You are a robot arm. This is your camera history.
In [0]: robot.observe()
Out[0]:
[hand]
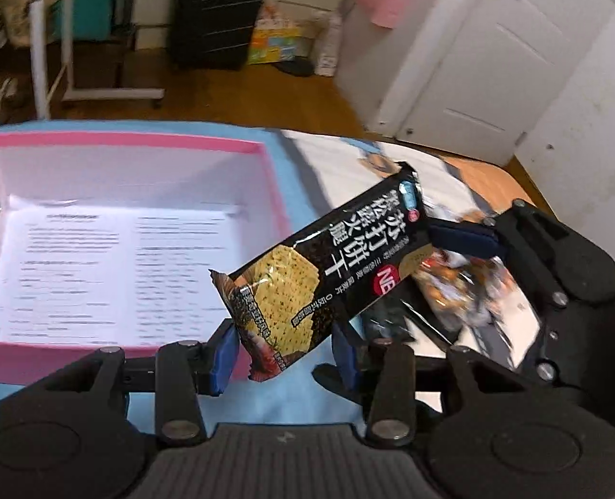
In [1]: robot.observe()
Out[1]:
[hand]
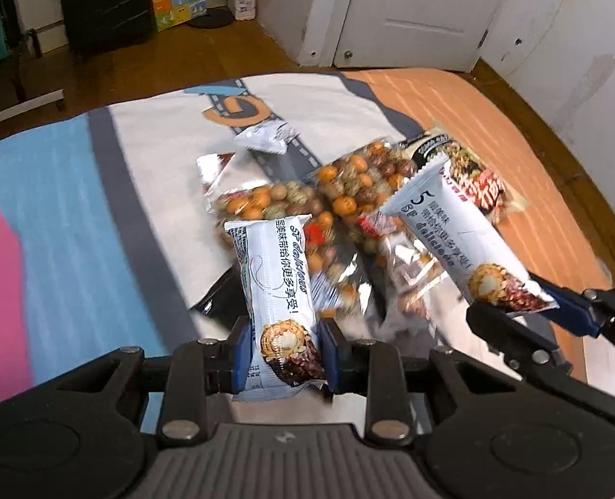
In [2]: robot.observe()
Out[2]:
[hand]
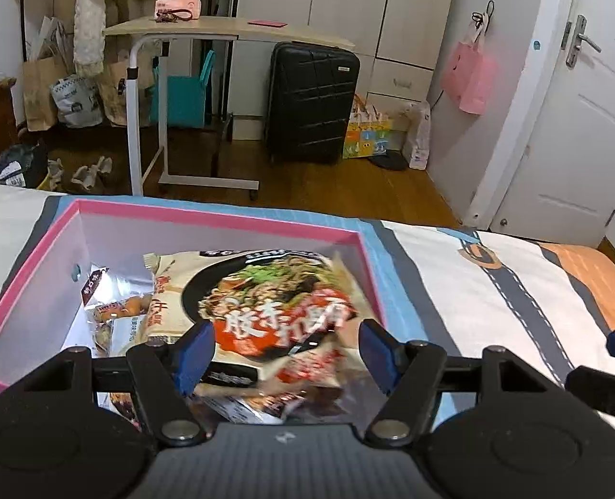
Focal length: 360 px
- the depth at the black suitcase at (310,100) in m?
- 1.404 meters.
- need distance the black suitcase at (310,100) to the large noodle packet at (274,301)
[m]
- 1.341 meters.
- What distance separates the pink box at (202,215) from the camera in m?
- 0.318 meters.
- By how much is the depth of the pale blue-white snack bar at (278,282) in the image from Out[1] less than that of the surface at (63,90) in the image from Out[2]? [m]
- 0.944 meters.
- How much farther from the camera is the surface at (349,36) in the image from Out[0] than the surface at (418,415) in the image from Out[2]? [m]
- 1.480 meters.
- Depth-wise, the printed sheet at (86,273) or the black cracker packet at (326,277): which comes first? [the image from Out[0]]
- The black cracker packet.
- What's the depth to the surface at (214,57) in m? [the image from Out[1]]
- 1.206 meters.
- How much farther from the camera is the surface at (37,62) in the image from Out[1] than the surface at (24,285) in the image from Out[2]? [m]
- 0.820 meters.
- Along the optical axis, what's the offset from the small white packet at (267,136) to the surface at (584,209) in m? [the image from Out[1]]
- 0.933 meters.
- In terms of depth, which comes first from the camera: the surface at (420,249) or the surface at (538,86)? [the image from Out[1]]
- The surface at (420,249).
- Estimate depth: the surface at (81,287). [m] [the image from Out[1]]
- 0.258 meters.
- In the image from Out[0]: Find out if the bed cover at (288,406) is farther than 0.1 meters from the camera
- Yes.
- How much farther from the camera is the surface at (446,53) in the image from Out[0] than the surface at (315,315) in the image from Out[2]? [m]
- 0.999 meters.
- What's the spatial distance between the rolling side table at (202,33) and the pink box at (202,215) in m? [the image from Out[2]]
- 0.600 meters.
